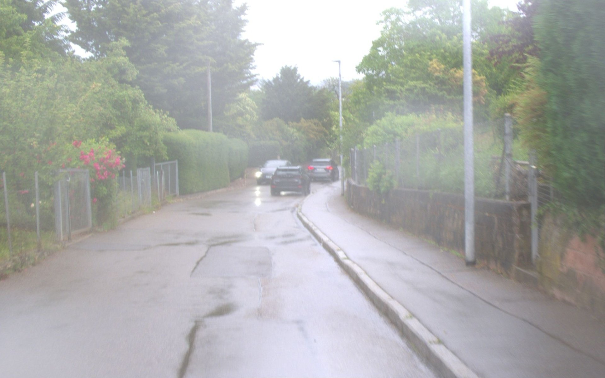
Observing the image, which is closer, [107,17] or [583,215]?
[583,215]

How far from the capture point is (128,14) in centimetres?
5998

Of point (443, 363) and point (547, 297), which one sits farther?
point (547, 297)

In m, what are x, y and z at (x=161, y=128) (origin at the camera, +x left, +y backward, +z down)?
(4.99, -38.65, -2.00)

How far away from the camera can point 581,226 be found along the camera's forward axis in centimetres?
1038

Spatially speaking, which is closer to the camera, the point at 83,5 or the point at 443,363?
the point at 443,363

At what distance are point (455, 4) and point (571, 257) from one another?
56715 millimetres

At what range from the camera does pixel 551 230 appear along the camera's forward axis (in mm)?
11699

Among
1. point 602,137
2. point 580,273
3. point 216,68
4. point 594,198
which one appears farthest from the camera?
point 216,68

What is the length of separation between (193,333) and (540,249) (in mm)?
4711

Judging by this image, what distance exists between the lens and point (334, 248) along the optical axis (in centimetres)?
1908

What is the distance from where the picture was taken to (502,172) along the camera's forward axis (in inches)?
599

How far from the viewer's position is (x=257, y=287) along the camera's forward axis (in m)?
14.1

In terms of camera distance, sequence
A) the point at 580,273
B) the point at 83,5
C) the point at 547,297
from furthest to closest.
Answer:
1. the point at 83,5
2. the point at 547,297
3. the point at 580,273

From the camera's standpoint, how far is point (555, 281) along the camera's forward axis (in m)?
11.3

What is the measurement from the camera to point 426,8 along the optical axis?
7043 cm

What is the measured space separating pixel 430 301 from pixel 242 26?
58142 mm

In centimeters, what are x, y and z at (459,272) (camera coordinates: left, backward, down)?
(-206, -1397, 112)

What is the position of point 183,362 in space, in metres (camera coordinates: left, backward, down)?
(0.91, -8.43, 1.38)

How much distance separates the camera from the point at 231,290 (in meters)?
13.5

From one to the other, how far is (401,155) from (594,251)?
16.4 meters

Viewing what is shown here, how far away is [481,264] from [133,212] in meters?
16.1

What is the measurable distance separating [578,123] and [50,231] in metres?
14.5
